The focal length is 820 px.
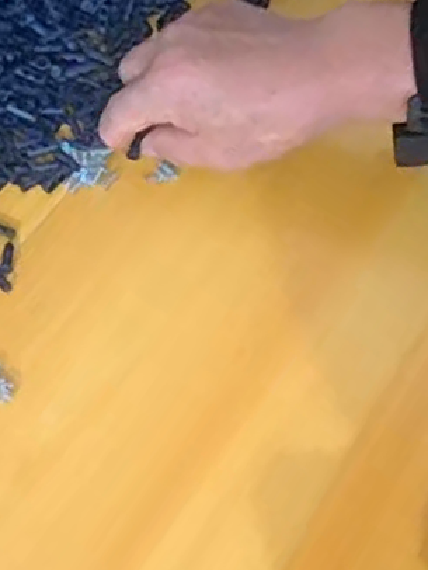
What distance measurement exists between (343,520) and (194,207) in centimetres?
17.0

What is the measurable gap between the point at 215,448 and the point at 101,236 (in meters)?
0.124

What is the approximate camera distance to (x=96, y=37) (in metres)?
0.480

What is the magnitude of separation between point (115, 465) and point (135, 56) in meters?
0.205

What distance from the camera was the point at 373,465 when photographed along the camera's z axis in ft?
1.308

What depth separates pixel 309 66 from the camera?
0.376 m

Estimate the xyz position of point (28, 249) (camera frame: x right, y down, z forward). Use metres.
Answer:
(-0.100, -0.019, 0.441)

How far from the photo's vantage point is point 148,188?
0.450 metres

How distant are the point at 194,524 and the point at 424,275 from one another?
0.168 meters

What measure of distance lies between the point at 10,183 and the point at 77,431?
0.468 ft

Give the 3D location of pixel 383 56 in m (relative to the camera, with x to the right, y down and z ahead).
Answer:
(0.077, -0.103, 0.364)

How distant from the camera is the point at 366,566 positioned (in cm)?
38.8

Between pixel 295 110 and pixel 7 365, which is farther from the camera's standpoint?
pixel 7 365

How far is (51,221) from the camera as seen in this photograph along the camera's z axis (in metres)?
0.446

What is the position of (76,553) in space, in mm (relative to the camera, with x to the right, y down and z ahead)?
(-64, 121, 397)

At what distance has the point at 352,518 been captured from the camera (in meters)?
0.394

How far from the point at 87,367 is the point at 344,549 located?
14.6cm

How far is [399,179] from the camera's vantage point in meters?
0.459

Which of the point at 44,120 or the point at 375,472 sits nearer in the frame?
the point at 375,472

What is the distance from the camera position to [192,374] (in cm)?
41.5
